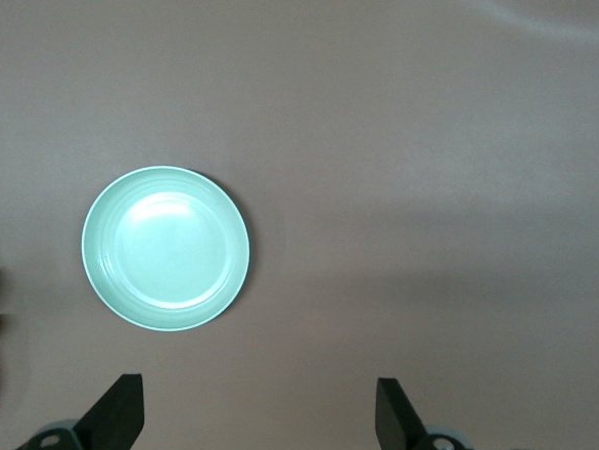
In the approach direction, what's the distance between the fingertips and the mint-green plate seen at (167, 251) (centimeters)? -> 33cm.
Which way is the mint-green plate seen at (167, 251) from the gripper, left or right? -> Left.
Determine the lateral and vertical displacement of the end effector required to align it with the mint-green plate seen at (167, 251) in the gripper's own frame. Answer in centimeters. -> Left: 14cm, up: 3cm.
